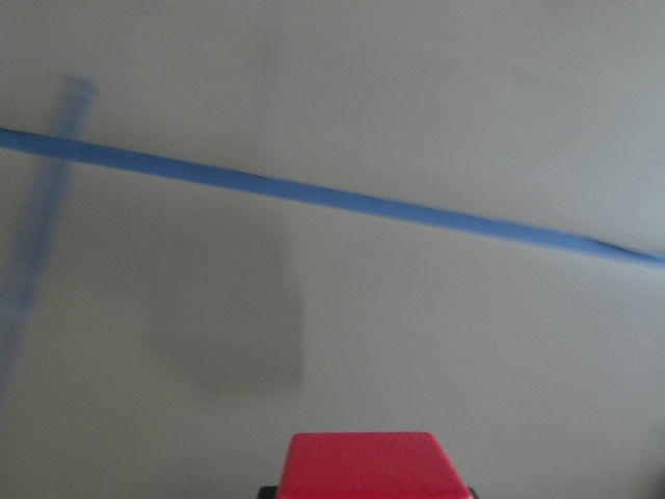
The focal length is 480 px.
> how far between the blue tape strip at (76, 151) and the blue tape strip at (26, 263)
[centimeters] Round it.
6 centimeters
